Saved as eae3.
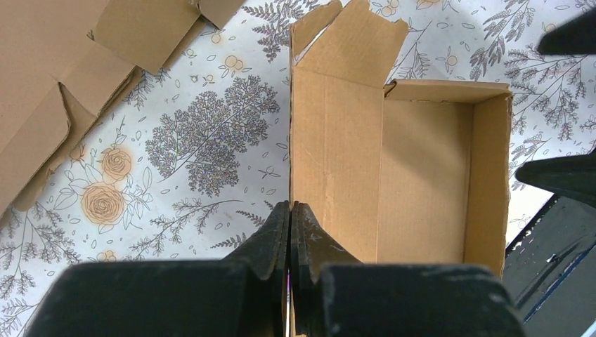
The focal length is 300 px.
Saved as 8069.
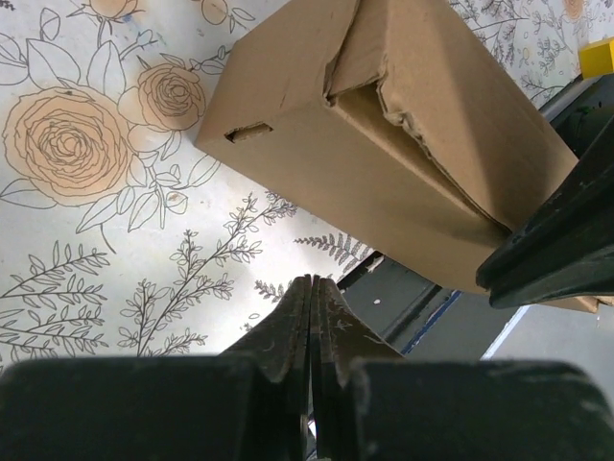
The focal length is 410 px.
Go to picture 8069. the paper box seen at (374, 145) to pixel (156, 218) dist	0.097 m
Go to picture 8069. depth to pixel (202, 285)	0.177 m
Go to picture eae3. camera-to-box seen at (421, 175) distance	0.282 m
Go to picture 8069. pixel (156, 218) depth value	0.165 m
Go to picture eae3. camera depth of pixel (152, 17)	0.213 m
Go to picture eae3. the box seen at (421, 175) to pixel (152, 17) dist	0.256 m
